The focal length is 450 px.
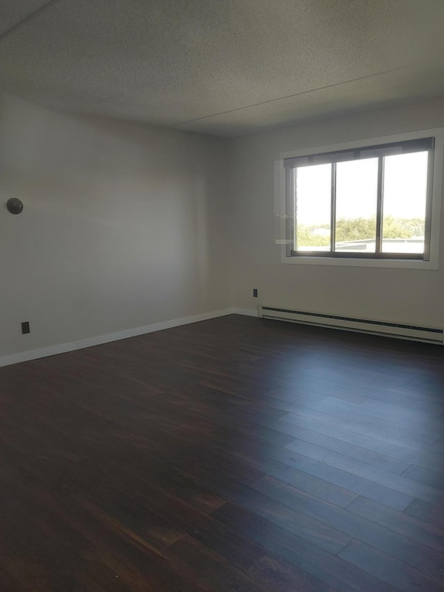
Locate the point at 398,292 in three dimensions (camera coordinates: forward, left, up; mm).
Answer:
(4688, -1846, 39)

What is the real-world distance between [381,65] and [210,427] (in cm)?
286

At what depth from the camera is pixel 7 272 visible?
13.2ft

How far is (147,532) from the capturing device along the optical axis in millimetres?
1809

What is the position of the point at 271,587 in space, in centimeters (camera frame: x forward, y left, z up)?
(151, -17, -99)

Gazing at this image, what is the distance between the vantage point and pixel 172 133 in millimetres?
5348

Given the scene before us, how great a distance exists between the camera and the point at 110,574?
5.19ft

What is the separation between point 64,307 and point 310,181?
3142 millimetres

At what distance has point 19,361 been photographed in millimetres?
4178

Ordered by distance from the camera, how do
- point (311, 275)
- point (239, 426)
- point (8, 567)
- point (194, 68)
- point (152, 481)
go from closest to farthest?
point (8, 567) < point (152, 481) < point (239, 426) < point (194, 68) < point (311, 275)

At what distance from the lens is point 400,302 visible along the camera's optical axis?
4694 millimetres

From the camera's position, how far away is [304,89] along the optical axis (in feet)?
12.7

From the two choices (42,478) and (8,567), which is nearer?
(8,567)

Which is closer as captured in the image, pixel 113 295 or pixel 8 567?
pixel 8 567

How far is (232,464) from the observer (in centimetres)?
231

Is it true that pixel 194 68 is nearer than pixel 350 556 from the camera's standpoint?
No

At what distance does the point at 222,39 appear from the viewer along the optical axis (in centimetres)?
280

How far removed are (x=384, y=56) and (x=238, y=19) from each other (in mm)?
1217

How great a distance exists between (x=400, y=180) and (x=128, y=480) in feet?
12.9

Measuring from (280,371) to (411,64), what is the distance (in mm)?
2535

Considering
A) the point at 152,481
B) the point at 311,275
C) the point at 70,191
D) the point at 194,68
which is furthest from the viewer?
the point at 311,275

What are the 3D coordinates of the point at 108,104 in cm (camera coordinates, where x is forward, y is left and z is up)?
(419, 105, 177)

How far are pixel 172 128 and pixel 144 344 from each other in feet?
8.35
